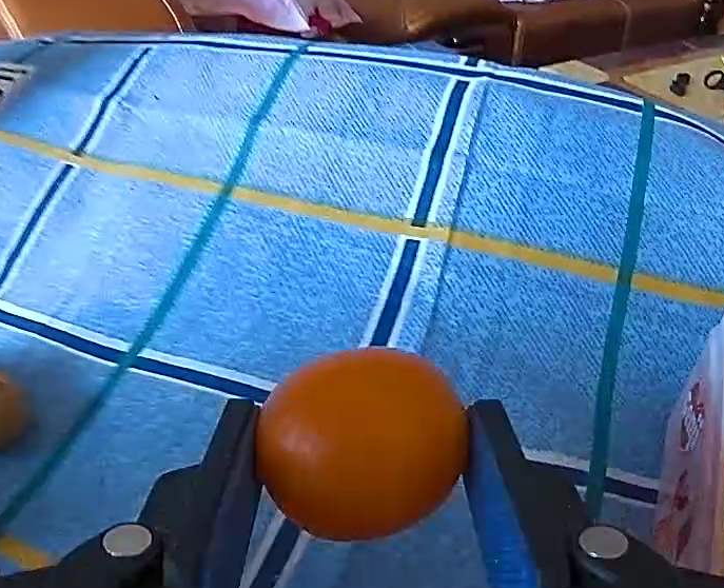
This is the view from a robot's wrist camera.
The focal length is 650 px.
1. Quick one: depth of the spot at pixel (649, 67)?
About 1.431 metres.
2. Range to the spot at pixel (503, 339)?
About 0.219 metres.
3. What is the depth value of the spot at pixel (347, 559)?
About 0.161 metres.
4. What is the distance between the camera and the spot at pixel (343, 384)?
About 0.111 metres.
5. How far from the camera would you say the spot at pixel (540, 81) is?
About 0.258 metres.
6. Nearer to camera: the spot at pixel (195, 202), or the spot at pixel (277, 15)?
The spot at pixel (195, 202).
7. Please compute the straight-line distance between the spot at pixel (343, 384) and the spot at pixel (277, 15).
About 1.288 metres.
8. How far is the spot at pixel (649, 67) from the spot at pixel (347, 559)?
About 1.590 metres.
